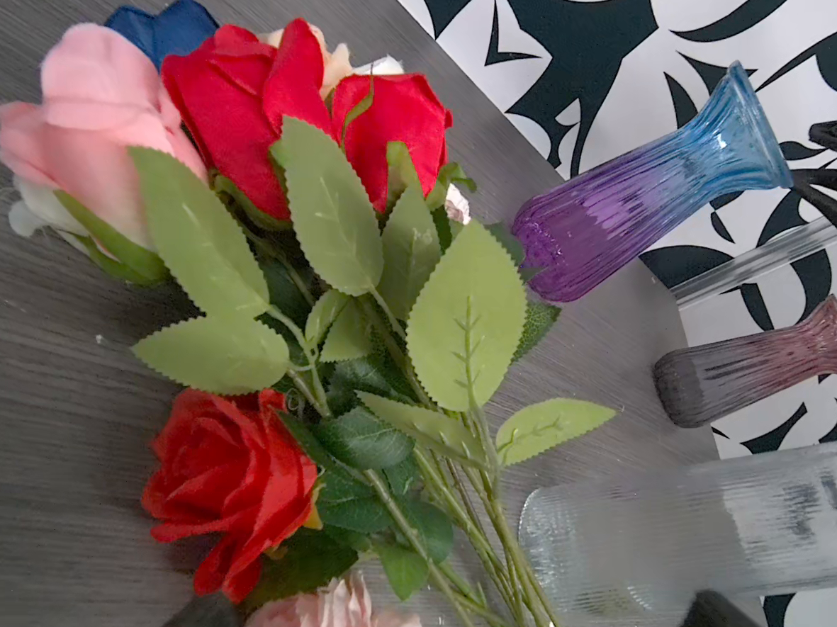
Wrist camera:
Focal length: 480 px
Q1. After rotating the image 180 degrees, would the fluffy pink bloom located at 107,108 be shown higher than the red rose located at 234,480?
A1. No.

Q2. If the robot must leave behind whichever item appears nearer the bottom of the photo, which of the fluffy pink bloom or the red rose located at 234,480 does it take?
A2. The fluffy pink bloom.

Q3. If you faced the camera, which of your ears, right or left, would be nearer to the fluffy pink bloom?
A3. Right.

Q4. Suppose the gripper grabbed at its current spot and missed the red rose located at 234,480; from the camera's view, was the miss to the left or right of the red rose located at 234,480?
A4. Right.

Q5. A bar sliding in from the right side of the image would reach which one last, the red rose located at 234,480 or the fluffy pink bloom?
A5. The fluffy pink bloom.

